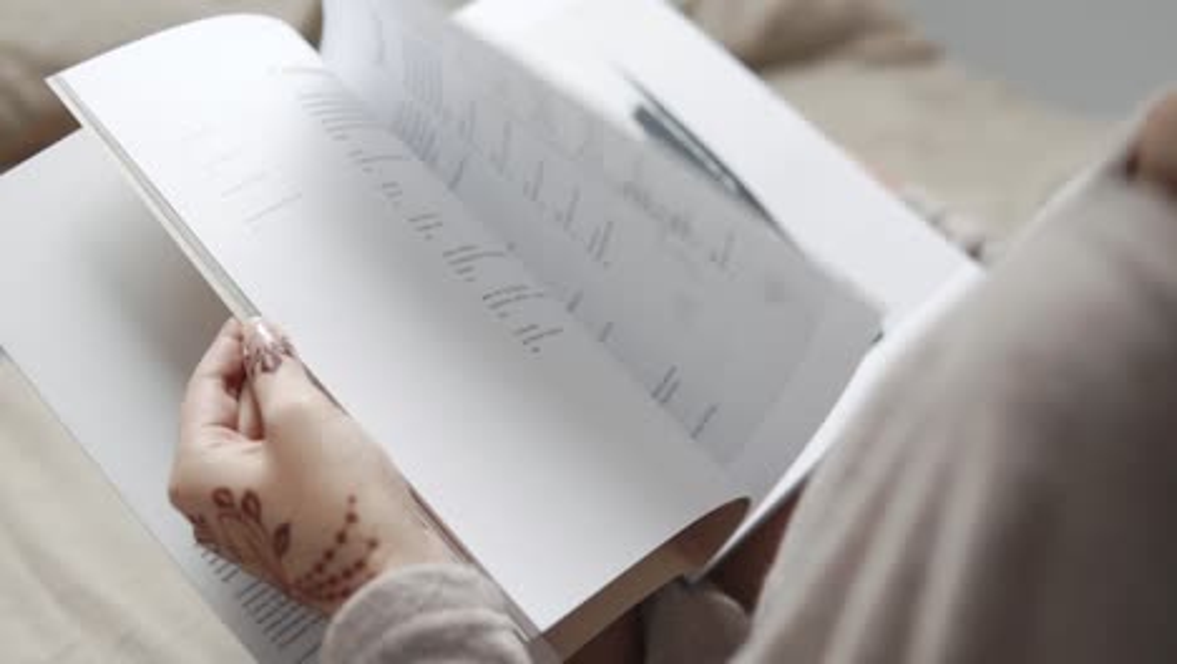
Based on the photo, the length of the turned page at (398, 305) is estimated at 26.0 centimetres.
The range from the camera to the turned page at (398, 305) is 72.2 centimetres.
